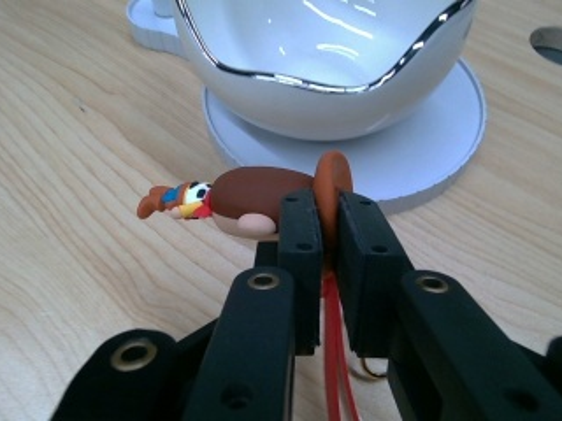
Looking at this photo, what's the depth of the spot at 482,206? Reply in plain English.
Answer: The depth is 20.0 cm.
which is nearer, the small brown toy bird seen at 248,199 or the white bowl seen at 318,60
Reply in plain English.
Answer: The small brown toy bird sits closer.
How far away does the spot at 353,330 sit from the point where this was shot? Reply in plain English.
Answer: 8.1 cm or so.
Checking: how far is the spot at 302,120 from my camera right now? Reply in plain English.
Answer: Somewhere near 16.2 cm.
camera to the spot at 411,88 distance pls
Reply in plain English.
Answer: About 15.3 cm from the camera.
